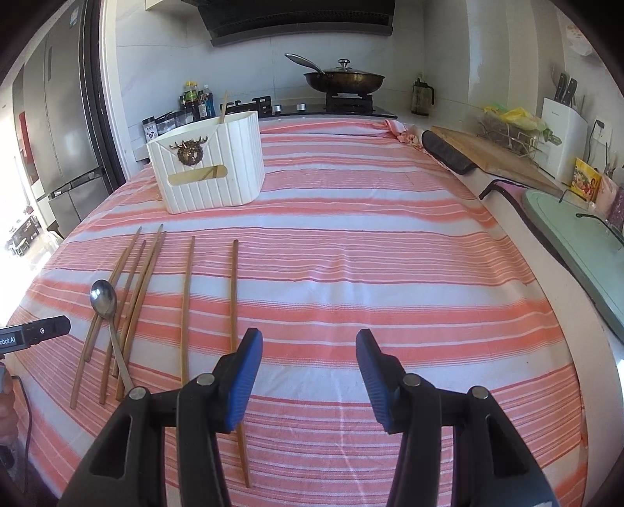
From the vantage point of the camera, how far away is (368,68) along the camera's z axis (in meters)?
0.849

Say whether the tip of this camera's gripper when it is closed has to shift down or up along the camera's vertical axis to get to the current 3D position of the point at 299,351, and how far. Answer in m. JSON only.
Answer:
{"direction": "down", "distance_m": 0.022}

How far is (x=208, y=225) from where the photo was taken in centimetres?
29.4

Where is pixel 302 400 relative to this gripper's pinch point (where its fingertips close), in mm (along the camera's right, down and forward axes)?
(-5, 47, 9)

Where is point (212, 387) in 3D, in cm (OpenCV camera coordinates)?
(-3.3, 4.0, 7.0)

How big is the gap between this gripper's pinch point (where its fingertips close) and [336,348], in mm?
46

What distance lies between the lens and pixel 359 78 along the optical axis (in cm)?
63.7

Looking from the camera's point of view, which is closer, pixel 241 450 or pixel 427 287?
pixel 241 450

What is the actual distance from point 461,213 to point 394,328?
0.213 metres

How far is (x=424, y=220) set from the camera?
27.5cm

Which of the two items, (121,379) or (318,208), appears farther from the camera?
(318,208)

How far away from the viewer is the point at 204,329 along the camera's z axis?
180 mm

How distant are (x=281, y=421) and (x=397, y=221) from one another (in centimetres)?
24.7

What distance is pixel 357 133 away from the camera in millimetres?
595

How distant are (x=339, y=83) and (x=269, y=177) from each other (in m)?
0.592

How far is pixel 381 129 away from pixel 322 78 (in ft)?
1.076

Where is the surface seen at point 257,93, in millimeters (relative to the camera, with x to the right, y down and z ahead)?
(-264, -929, 996)

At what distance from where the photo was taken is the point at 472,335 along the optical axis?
0.159m

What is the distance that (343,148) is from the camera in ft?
1.658

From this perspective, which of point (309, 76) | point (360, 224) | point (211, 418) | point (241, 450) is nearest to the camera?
point (211, 418)

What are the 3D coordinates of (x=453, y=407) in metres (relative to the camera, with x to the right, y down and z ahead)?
(0.051, 0.048, 0.062)

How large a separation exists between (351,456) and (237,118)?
0.451 meters

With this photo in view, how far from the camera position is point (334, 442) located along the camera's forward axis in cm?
11.6

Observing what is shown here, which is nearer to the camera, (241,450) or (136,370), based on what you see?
(241,450)

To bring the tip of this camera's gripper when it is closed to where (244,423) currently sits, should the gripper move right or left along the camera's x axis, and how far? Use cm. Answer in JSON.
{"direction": "left", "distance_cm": 4.1}

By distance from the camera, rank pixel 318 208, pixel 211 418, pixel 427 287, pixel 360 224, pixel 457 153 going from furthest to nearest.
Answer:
1. pixel 457 153
2. pixel 318 208
3. pixel 360 224
4. pixel 427 287
5. pixel 211 418

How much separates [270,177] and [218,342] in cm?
31.2
